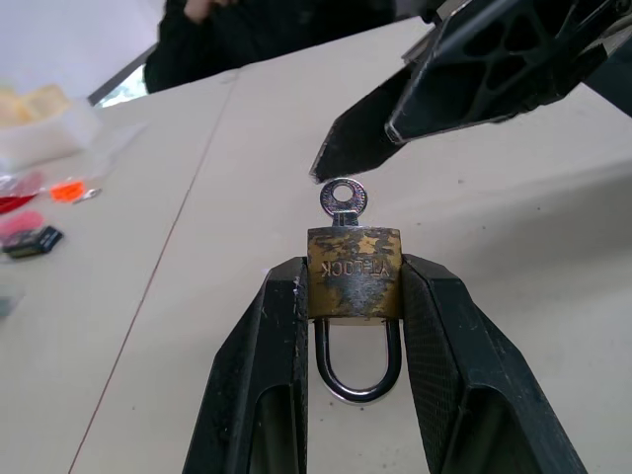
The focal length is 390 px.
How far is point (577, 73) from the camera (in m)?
0.101
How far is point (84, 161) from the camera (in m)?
0.504
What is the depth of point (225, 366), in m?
0.064
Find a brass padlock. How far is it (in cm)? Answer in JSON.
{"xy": [354, 261], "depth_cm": 9.0}
